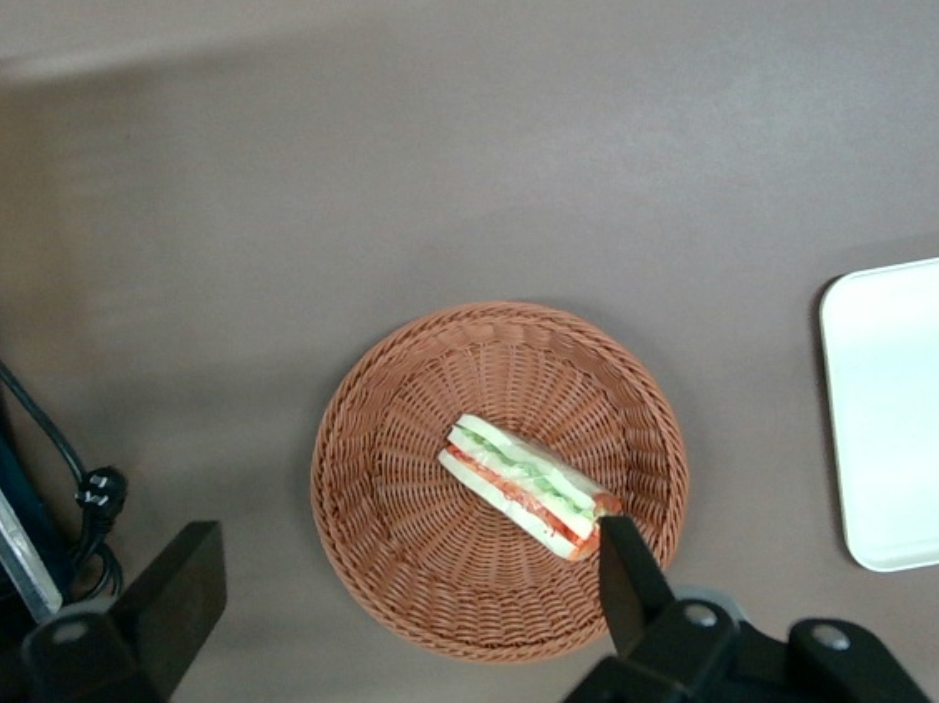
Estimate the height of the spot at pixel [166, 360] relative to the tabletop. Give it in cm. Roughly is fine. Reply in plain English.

Its height is 0 cm.

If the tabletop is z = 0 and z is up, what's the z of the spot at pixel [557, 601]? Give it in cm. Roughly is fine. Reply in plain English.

It's 3 cm up.

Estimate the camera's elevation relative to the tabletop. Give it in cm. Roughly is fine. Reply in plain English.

It's 54 cm up.

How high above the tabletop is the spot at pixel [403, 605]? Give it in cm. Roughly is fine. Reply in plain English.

Its height is 4 cm.

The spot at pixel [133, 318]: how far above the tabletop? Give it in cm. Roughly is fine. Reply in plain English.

It's 0 cm up.

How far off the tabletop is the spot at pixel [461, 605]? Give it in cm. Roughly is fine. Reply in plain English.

Its height is 2 cm.

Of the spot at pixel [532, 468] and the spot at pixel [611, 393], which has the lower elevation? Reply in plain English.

It's the spot at pixel [611, 393].

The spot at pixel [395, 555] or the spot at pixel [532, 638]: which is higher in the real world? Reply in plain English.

The spot at pixel [532, 638] is higher.

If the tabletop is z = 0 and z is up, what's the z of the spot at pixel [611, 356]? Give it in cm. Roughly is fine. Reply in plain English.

It's 5 cm up.

